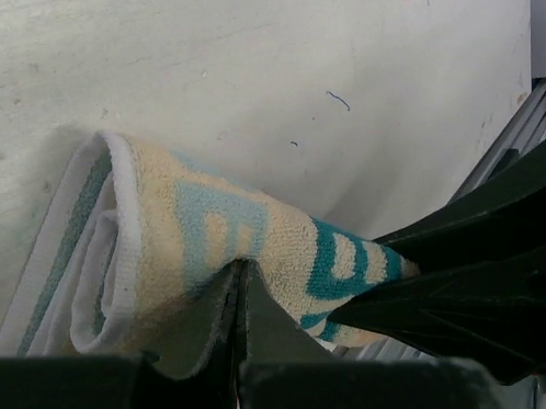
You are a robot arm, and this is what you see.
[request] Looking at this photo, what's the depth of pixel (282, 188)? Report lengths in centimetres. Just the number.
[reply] 20.5
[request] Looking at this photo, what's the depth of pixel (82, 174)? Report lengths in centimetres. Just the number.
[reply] 12.9
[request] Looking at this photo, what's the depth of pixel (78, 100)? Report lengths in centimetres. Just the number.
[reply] 12.9
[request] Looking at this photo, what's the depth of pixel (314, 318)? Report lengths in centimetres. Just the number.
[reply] 16.7
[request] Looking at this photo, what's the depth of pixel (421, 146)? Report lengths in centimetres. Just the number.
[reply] 31.8
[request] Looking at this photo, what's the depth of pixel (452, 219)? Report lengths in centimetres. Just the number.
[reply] 17.2
